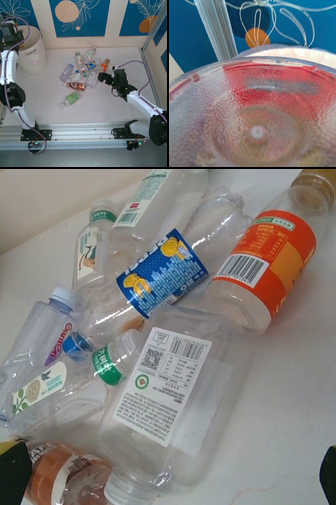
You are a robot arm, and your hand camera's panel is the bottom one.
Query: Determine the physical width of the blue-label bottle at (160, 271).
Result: 53 mm
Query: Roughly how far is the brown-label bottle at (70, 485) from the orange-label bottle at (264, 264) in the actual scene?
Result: 221 mm
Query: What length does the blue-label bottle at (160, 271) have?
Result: 201 mm
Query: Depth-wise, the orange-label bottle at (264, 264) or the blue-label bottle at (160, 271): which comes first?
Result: the orange-label bottle
